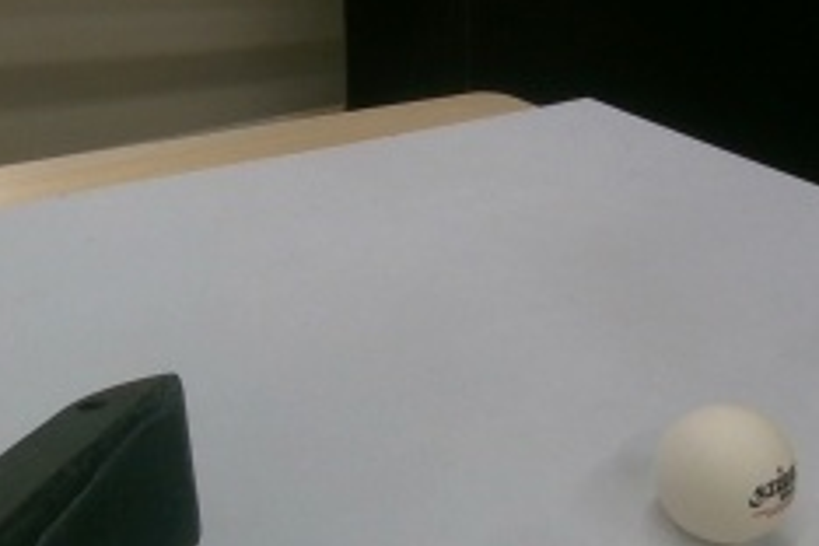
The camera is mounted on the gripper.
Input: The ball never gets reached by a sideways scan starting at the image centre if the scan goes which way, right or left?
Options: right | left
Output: left
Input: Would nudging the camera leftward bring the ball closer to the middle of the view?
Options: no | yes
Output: no
